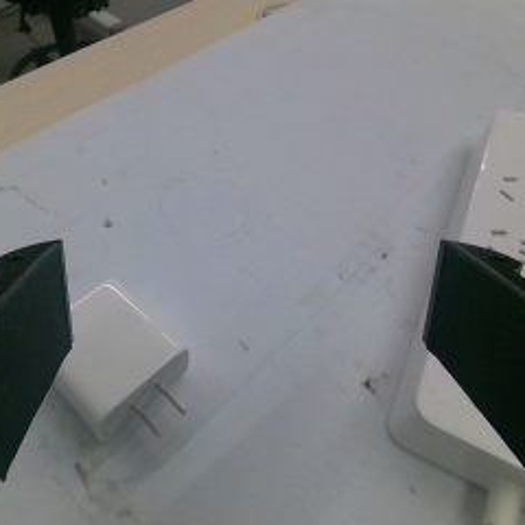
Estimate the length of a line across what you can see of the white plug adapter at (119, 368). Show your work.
Physical size ≈ 4.3 cm
Edges: (78, 410), (158, 330)
Size in the image = sqrt((158 - 78)^2 + (410 - 330)^2) = 113 px
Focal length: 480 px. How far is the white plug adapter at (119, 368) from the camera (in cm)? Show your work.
Depth = focal length * physical size / size in the image = 480 * 4.3 / 113 = 18.3 cm
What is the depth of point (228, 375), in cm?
21.1
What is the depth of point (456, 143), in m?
0.311
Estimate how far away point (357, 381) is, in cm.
21.1
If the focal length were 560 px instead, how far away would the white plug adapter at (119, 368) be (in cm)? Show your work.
Depth = focal length * physical size / size in the image = 560 * 4.3 / 113 = 21.3 cm
